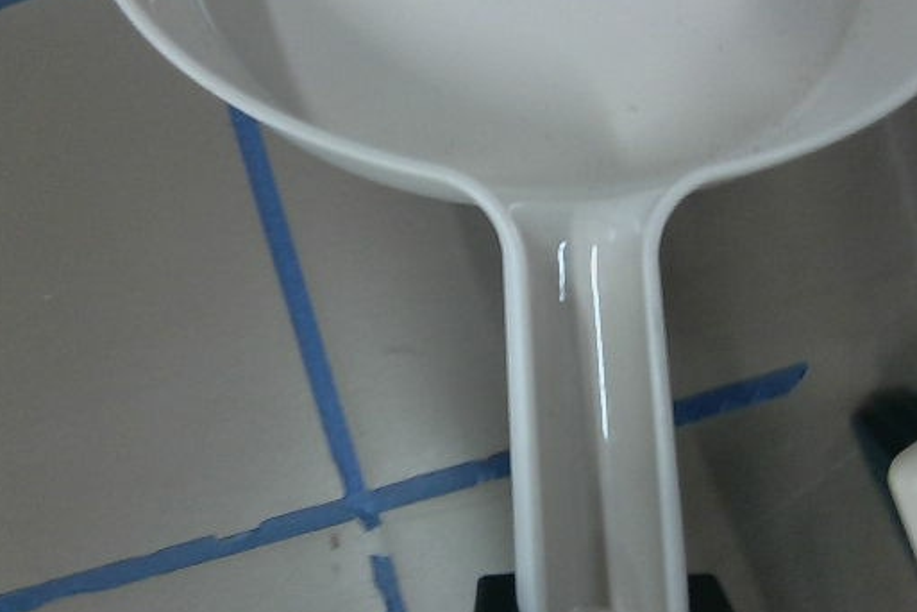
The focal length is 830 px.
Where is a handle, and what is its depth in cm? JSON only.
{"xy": [599, 555], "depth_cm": 14.8}
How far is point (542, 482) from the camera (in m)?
0.15
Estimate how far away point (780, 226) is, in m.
0.32
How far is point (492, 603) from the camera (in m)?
0.14
